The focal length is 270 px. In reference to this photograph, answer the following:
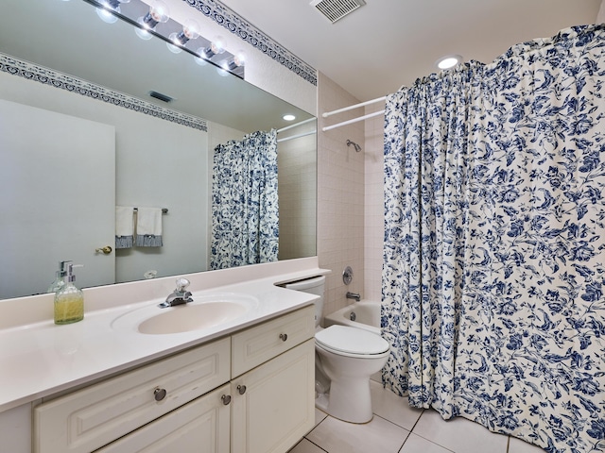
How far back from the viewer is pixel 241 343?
3.10 feet

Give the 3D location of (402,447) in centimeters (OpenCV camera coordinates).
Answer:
(52, 116, 140)

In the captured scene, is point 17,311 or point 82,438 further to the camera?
point 17,311

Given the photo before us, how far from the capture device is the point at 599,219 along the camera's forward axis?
1269 mm

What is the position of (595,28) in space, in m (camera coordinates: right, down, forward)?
(1.40, -0.95, 1.28)

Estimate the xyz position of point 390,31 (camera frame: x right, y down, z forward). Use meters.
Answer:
(0.58, -1.29, 1.76)

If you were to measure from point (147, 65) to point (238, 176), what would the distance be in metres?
0.66

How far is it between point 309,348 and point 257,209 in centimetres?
90

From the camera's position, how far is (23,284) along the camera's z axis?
0.93 meters

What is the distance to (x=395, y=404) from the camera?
175 centimetres

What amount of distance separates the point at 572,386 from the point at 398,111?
181 centimetres

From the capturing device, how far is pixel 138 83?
3.94 ft

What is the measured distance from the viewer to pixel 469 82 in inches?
64.6

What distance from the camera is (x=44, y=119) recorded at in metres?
0.97

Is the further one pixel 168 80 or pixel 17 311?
pixel 168 80

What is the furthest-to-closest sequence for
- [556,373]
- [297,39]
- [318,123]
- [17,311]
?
[318,123], [297,39], [556,373], [17,311]

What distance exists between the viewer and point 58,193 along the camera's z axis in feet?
3.24

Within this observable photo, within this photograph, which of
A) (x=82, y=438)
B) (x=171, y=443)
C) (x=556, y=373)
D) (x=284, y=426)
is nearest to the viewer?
(x=82, y=438)

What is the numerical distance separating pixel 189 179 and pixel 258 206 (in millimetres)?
496

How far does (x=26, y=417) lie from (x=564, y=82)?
2.35 m

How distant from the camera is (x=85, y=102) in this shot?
3.47 ft

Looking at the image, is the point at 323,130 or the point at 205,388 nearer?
the point at 205,388

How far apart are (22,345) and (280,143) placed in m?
1.60
